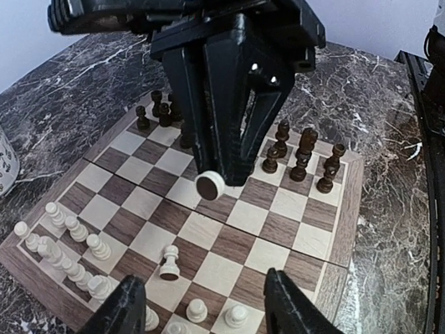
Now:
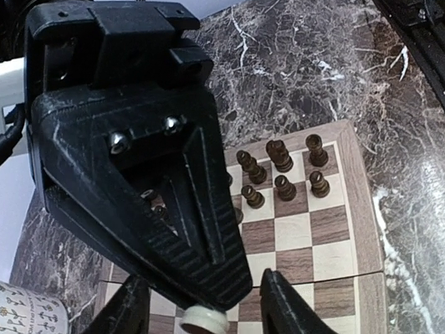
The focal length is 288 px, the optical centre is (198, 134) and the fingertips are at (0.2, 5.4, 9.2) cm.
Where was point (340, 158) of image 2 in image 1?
[346, 175]
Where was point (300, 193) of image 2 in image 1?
[306, 181]
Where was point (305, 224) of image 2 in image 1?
[301, 204]
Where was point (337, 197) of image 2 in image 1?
[333, 199]
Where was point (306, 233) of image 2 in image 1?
[300, 210]
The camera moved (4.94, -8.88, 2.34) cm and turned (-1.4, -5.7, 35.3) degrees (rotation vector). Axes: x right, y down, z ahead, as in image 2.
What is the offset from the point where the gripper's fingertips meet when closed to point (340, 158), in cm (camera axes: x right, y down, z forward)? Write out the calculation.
Match in image 1: (346, 175)
Lens distortion: too large to triangulate
Estimated depth: about 23.0 cm
Right of the camera: about 12.3 cm
Down from the camera: about 2.1 cm
From the fingertips = (right, down, depth) - fingertips = (12.3, 2.1, 23.0) - (0.2, 5.4, 9.2) = (12.1, -3.3, 13.8) cm
Between the fingers? no
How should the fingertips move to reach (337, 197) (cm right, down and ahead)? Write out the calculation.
Match in image 1: (333, 199)
Lens distortion: too large to triangulate
Estimated depth: about 21.2 cm
Right of the camera: about 11.3 cm
Down from the camera: about 5.2 cm
From the fingertips = (right, down, depth) - fingertips = (11.3, 5.2, 21.2) - (0.2, 5.4, 9.2) = (11.1, -0.2, 12.0) cm
Between the fingers? no
